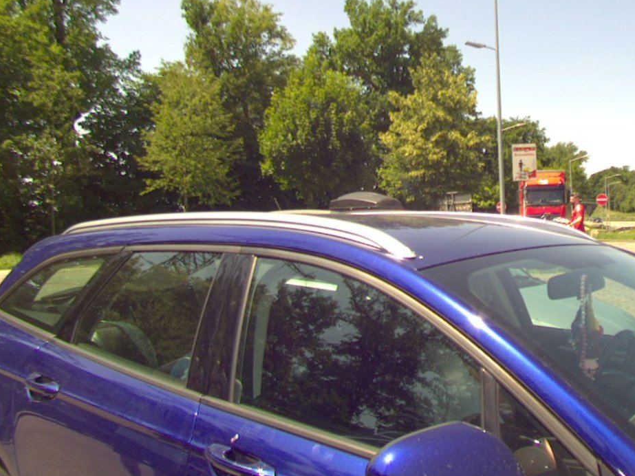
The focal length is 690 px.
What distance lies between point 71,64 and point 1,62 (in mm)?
6364

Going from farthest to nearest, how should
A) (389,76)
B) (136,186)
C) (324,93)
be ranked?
1. (389,76)
2. (136,186)
3. (324,93)

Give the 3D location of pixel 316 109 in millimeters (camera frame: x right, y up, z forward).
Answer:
(30, 6421, 35371)

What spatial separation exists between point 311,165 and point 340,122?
265 centimetres

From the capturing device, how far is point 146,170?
129 feet

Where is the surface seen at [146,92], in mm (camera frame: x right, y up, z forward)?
(-10320, 8696, 43166)

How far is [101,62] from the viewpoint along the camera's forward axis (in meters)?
38.1

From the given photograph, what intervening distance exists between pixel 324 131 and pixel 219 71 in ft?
47.2

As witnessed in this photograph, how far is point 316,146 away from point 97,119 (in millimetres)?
14053

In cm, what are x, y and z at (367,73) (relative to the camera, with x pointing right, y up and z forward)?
(529, 1627, 6940)

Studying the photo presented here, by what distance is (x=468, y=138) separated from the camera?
2281 centimetres

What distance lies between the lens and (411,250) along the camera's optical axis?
2551mm

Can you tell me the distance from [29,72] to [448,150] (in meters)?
20.1

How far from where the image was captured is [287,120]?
3547 cm

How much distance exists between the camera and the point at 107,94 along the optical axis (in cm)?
4184

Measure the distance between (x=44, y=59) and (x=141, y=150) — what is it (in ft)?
25.6

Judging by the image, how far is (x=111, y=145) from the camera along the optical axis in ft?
128

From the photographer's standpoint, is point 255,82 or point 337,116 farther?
point 255,82

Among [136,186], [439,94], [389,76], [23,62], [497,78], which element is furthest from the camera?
[389,76]

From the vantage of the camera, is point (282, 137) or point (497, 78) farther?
point (282, 137)

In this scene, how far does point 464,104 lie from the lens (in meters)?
23.8

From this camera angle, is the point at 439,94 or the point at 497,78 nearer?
the point at 439,94

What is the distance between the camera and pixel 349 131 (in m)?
34.8
